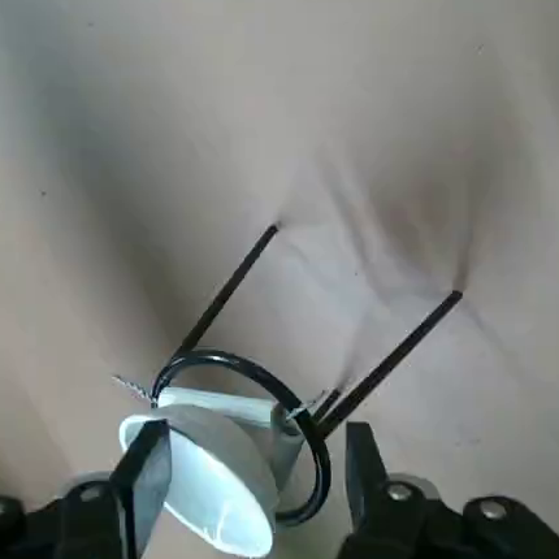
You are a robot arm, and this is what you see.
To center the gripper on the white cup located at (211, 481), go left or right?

left

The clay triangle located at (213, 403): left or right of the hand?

left

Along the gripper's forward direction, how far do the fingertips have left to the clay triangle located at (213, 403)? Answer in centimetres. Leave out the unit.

3.2

